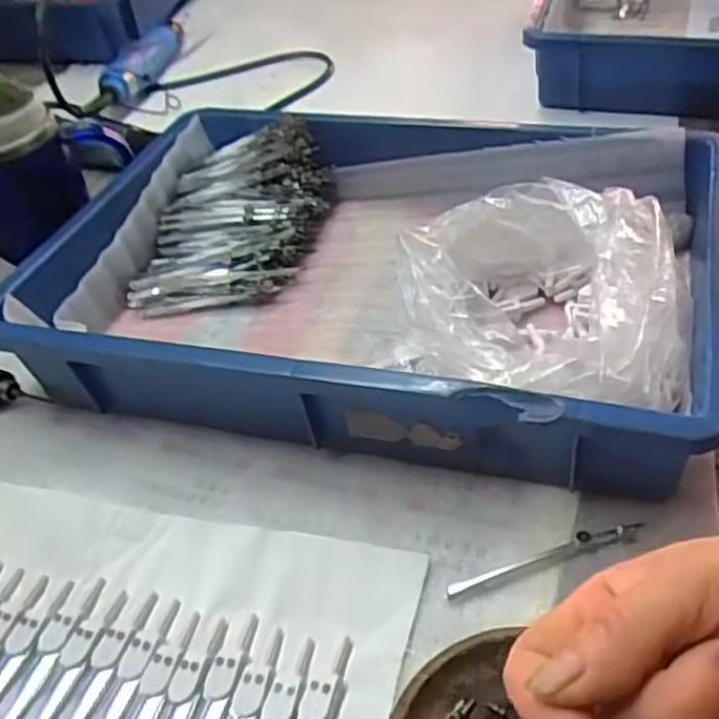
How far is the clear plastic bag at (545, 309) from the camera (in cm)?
43.6
